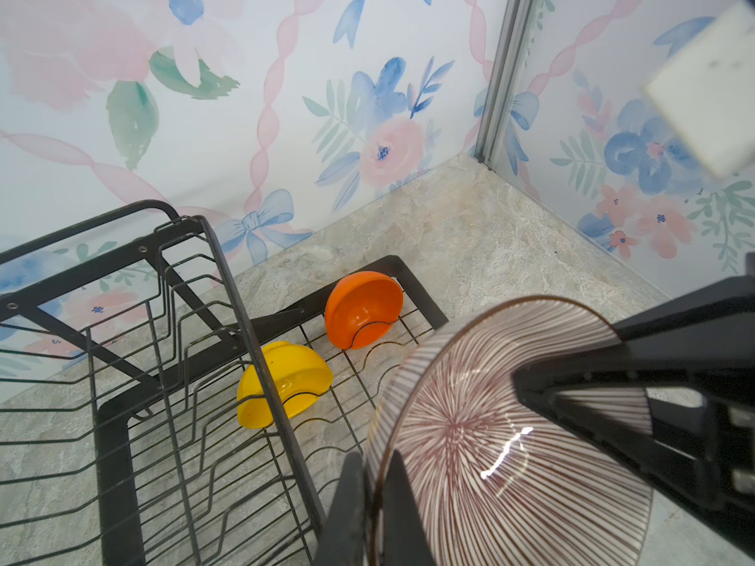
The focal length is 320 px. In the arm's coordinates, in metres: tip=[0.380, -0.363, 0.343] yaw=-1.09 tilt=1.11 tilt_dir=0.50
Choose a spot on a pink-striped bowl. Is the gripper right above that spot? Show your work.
Pink-striped bowl: pixel (522, 496)
Going straight down, the gripper lands at: (384, 526)
Error right in the picture ≈ 0.060 m
Error up in the picture ≈ -0.002 m
Picture right, in the arm's axes = (cos(yaw), sin(yaw)) = (cos(-1.09), sin(-1.09)) = (0.462, -0.887)
Picture up, in the arm's axes = (-sin(yaw), cos(yaw)) = (0.887, 0.462)
Move = error right × picture right + error up × picture up = 0.060 × (0.462, -0.887) + (-0.002) × (0.887, 0.462) = (0.026, -0.054) m
Goal = tip + move = (0.380, -0.363) + (0.026, -0.054) = (0.406, -0.417) m
Distance to move = √(0.026² + (-0.054)²) = 0.060 m
Lined up (within 0.02 m)? 0.060 ≥ 0.02, so no
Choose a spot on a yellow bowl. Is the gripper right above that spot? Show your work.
Yellow bowl: pixel (309, 369)
Going straight down, the gripper lands at: (384, 526)
Error right in the picture ≈ -0.075 m
Error up in the picture ≈ 0.127 m
Picture right, in the arm's axes = (cos(yaw), sin(yaw)) = (cos(-1.09), sin(-1.09)) = (0.462, -0.887)
Picture up, in the arm's axes = (-sin(yaw), cos(yaw)) = (0.887, 0.462)
Move = error right × picture right + error up × picture up = -0.075 × (0.462, -0.887) + 0.127 × (0.887, 0.462) = (0.078, 0.125) m
Goal = tip + move = (0.380, -0.363) + (0.078, 0.125) = (0.458, -0.238) m
Distance to move = √(0.078² + 0.125²) = 0.147 m
Lined up (within 0.02 m)? 0.147 ≥ 0.02, so no
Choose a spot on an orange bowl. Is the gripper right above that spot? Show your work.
Orange bowl: pixel (367, 297)
Going straight down, the gripper lands at: (384, 526)
Error right in the picture ≈ -0.013 m
Error up in the picture ≈ 0.231 m
Picture right, in the arm's axes = (cos(yaw), sin(yaw)) = (cos(-1.09), sin(-1.09)) = (0.462, -0.887)
Picture up, in the arm's axes = (-sin(yaw), cos(yaw)) = (0.887, 0.462)
Move = error right × picture right + error up × picture up = -0.013 × (0.462, -0.887) + 0.231 × (0.887, 0.462) = (0.199, 0.118) m
Goal = tip + move = (0.380, -0.363) + (0.199, 0.118) = (0.579, -0.245) m
Distance to move = √(0.199² + 0.118²) = 0.231 m
Lined up (within 0.02 m)? 0.231 ≥ 0.02, so no
